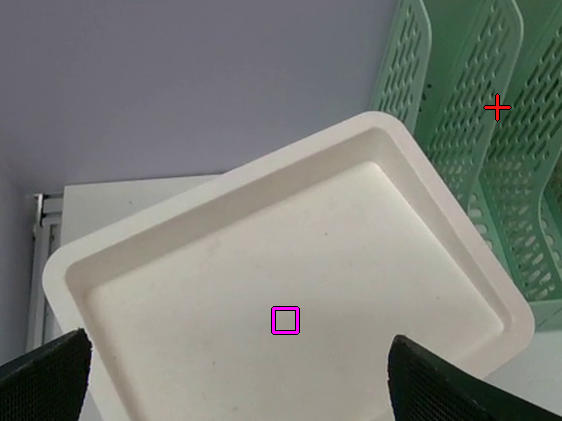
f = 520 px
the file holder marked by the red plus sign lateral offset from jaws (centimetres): right: 22.5
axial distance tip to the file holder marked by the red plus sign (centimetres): 35.0
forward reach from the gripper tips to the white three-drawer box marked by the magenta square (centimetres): 12.1
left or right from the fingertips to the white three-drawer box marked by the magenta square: right
